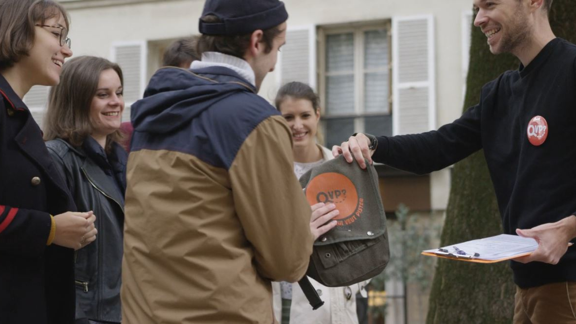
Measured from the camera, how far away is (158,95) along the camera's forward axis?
8.96 feet

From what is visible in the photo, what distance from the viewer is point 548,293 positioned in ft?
10.8

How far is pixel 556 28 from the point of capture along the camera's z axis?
5.19 metres

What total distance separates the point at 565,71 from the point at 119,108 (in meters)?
2.02

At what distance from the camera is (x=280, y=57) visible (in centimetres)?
1563

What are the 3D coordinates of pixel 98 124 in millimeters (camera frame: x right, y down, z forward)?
(-873, -175, 4039)

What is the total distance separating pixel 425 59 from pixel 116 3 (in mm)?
5955

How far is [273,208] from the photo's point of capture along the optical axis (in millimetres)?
2617

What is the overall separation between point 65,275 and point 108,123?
3.21 feet

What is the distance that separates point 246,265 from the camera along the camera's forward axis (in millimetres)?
2643

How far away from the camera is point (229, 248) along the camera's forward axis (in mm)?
2605

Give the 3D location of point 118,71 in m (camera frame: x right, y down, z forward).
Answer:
(-0.83, -0.44, 4.27)

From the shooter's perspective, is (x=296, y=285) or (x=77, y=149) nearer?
(x=77, y=149)

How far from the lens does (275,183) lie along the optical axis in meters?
2.62

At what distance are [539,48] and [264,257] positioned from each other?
154 centimetres

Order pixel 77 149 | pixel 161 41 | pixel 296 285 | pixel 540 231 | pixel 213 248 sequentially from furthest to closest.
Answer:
pixel 161 41 > pixel 296 285 > pixel 77 149 > pixel 540 231 > pixel 213 248

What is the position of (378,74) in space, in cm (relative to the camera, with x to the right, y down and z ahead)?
(162, -156, 1562)

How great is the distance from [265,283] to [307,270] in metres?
0.32

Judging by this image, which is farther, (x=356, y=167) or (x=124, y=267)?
(x=356, y=167)

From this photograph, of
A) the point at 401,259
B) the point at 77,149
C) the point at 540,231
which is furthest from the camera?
the point at 401,259

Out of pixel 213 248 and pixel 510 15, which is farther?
pixel 510 15

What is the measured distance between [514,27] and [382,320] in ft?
37.9

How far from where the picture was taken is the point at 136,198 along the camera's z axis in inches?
108
